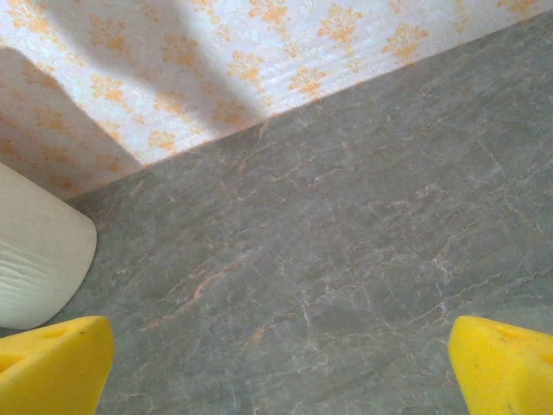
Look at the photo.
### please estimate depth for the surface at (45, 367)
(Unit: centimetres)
About 6.8 cm.

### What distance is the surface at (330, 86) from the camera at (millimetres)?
520 mm, roughly.

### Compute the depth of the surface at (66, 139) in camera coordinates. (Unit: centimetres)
Maybe 61.2 cm.

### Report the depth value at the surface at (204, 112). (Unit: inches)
22.1 in or so.

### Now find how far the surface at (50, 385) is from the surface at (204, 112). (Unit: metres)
Approximately 0.533 m.

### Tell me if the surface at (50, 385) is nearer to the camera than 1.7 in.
Nope.

